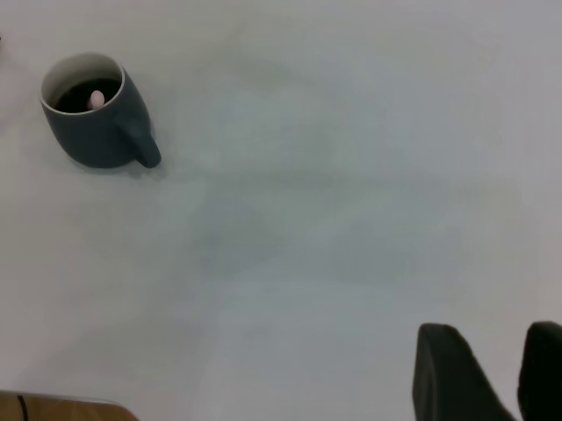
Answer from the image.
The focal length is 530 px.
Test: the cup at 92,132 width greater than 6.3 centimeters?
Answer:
yes
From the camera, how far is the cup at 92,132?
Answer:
528 millimeters
